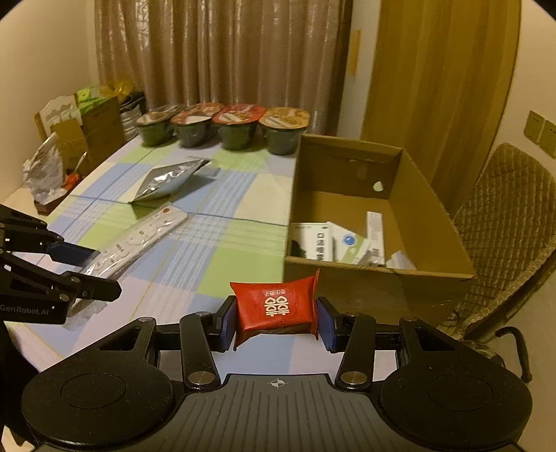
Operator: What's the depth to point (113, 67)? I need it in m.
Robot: From the lens, point (113, 67) is about 1.358 m away.
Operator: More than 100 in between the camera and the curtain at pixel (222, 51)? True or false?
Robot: False.
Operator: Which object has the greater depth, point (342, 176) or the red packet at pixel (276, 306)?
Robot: Seen from the camera, of point (342, 176) and the red packet at pixel (276, 306) the further one is point (342, 176).
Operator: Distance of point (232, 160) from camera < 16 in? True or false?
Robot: False.
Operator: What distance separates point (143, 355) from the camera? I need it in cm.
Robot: Point (143, 355) lies at roughly 6.1 cm from the camera.
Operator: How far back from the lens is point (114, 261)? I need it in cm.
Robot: From the viewpoint of this photo, point (114, 261) is 18.6 cm away.
